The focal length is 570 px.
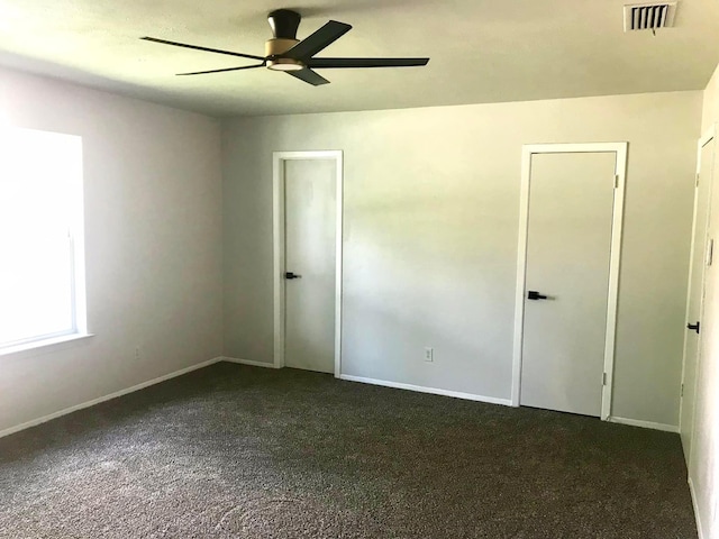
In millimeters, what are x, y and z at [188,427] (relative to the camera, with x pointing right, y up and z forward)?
(-1184, -1091, 3938)

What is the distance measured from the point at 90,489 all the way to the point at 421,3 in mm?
2913

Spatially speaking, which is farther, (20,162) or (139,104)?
(139,104)

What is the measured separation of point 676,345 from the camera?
395 cm

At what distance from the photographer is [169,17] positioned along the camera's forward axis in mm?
2553

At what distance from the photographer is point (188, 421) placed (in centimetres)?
404

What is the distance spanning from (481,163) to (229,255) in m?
2.60

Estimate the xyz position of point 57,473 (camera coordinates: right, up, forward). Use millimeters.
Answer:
(-1704, -1152, 3219)

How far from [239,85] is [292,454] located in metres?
2.48

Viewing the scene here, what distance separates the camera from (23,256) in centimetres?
396

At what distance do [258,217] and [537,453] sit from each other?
3.21 metres

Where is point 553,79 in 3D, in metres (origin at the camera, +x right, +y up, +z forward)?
(1.20, 1.18, 3.53)

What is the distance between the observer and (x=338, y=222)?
5023 millimetres

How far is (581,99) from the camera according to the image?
408 centimetres

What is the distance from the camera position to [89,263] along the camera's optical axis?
4.28 meters

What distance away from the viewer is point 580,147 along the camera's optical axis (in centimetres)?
411

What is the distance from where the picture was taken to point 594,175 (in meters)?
4.09

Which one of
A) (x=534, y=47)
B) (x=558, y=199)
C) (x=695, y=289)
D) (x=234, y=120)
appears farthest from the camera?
(x=234, y=120)

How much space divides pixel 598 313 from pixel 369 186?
208 cm

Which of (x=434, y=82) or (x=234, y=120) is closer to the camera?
(x=434, y=82)

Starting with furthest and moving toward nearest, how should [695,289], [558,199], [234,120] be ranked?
[234,120] → [558,199] → [695,289]

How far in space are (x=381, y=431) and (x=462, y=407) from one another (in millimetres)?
850

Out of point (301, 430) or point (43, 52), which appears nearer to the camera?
point (43, 52)
